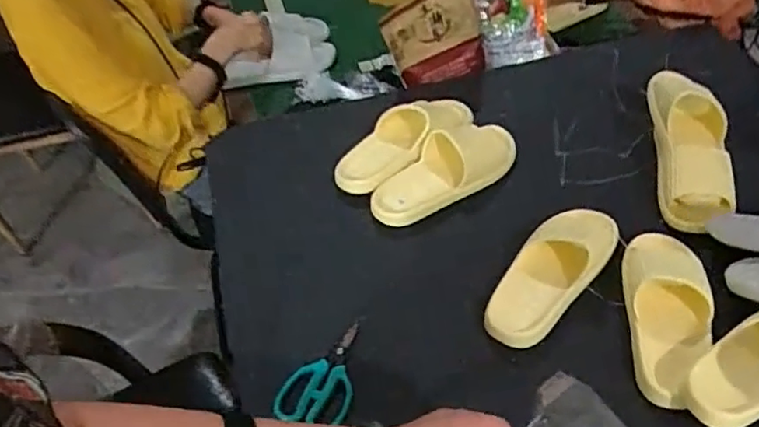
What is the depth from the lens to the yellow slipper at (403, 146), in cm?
95.4
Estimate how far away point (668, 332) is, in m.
0.714
